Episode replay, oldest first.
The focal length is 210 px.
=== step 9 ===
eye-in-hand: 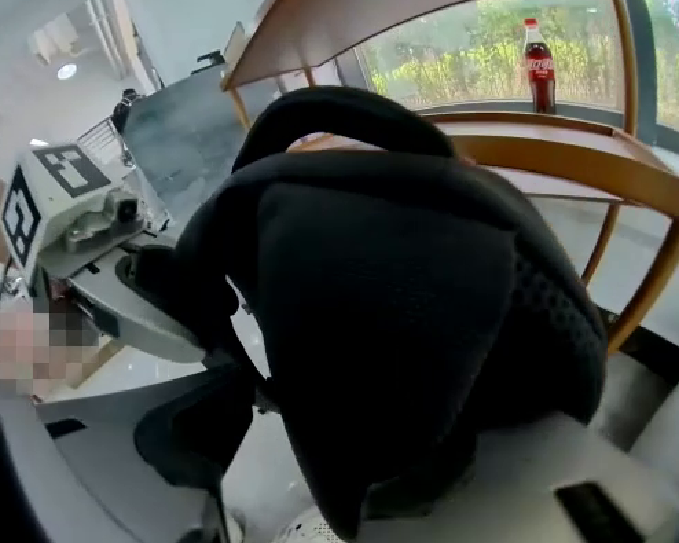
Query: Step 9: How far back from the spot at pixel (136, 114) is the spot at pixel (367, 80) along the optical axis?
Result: Approx. 42.3 centimetres.
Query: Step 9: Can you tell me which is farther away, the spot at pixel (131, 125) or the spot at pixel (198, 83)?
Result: The spot at pixel (198, 83).
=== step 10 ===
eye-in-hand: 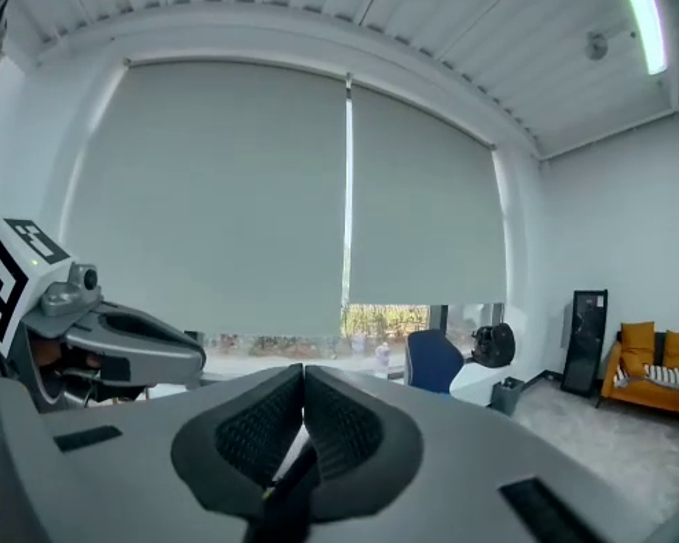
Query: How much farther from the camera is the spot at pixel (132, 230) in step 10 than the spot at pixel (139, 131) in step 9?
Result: 46.7 centimetres.
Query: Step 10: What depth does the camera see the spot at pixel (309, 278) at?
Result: Approx. 119.9 centimetres.
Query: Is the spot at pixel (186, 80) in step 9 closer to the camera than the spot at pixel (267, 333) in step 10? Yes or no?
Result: Yes.
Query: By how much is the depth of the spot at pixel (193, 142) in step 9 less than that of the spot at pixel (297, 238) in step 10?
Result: 71.6 centimetres.
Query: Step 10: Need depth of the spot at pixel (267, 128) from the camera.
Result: Approx. 110.3 centimetres.
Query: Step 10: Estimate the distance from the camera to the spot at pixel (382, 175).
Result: Approx. 141.0 centimetres.
